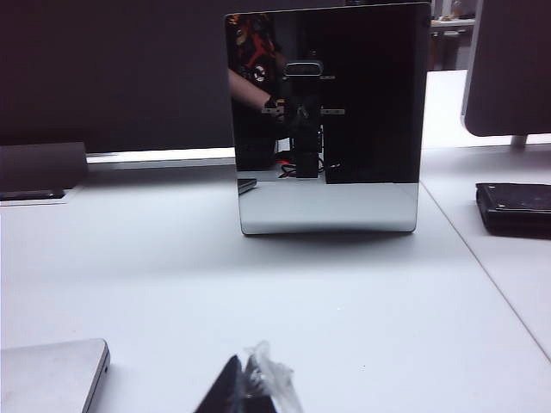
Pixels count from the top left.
1. how far left-right is the laptop relative to the hand
No need to be exact. Reply in plain English.
Close to 142 mm to the left.
2. Along the gripper's pointing direction, would the laptop lie beyond a 200 mm advance?
no
3. need the TCP aimed at the laptop, camera frame up or down? Reply in plain English.
Go down.
